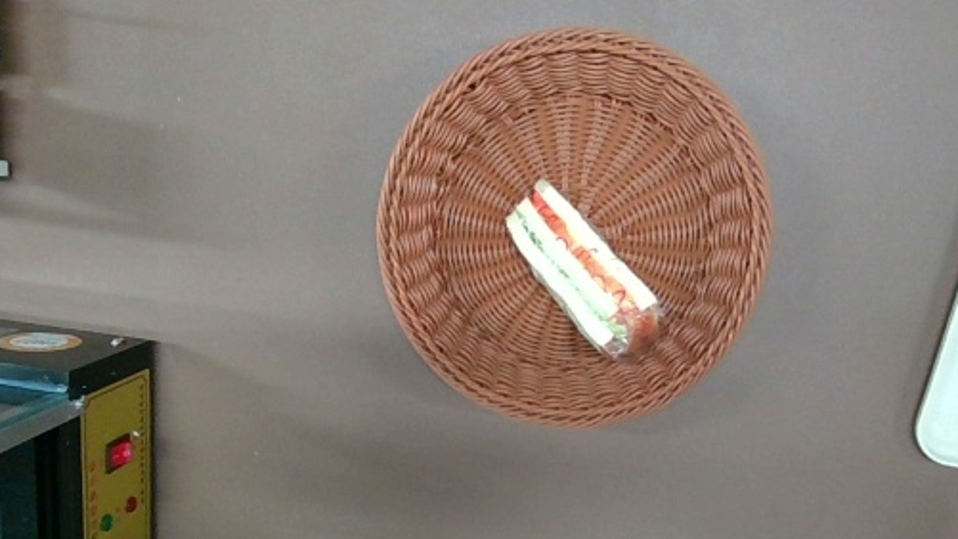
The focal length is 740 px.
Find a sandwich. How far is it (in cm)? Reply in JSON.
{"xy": [582, 270], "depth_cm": 51.7}
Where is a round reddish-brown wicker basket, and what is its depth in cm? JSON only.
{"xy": [454, 220], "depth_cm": 59.9}
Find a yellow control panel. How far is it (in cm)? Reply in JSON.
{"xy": [115, 509], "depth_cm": 61.2}
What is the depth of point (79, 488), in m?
0.557
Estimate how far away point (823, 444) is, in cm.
63.0
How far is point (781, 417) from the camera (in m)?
0.627
